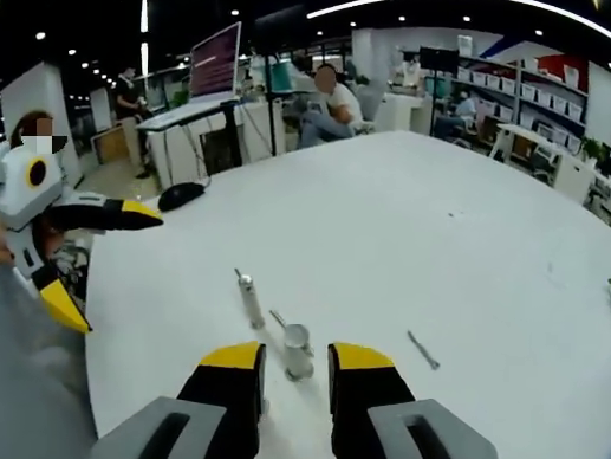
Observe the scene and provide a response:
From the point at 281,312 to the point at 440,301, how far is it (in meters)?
0.184

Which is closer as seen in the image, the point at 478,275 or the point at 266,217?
the point at 478,275

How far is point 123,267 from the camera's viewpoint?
0.315 meters

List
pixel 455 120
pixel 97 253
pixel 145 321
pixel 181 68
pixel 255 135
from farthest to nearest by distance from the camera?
pixel 181 68, pixel 455 120, pixel 255 135, pixel 97 253, pixel 145 321

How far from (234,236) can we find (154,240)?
15.0 centimetres

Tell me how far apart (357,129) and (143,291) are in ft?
7.395

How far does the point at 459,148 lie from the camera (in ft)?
2.663

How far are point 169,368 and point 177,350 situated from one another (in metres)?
0.023

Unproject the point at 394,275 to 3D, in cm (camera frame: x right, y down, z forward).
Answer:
(11.2, 5.7, 29.8)

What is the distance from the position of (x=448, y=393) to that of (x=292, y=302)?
193 mm

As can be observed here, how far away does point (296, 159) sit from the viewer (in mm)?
667

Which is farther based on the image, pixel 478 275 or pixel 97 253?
pixel 97 253

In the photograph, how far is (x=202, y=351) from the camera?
213mm

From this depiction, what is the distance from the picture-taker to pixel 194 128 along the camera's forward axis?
70.29 inches

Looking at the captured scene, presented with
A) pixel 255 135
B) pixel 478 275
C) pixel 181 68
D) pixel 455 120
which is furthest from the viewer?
pixel 181 68

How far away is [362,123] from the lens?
7.039 ft

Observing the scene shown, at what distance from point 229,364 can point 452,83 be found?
219.32 inches

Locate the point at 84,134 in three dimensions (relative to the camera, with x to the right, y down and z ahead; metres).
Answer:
(-4.516, -2.024, 3.357)

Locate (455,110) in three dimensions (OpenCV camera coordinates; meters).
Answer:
(2.765, -2.152, 3.585)

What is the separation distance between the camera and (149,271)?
31.0 cm

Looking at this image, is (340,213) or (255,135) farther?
(255,135)

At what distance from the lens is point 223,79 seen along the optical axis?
62.4 cm

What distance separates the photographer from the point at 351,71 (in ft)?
16.981
